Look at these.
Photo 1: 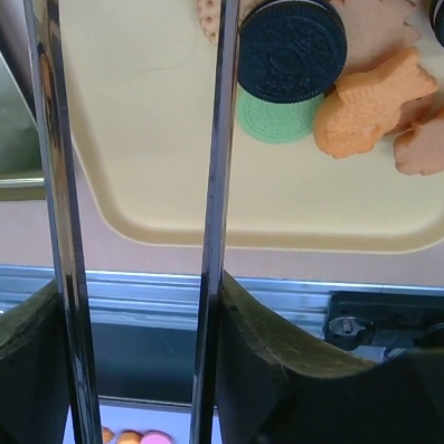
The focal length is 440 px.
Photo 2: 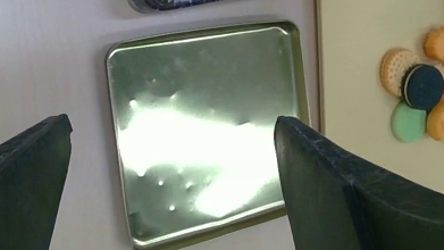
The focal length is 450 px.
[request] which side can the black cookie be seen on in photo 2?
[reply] right
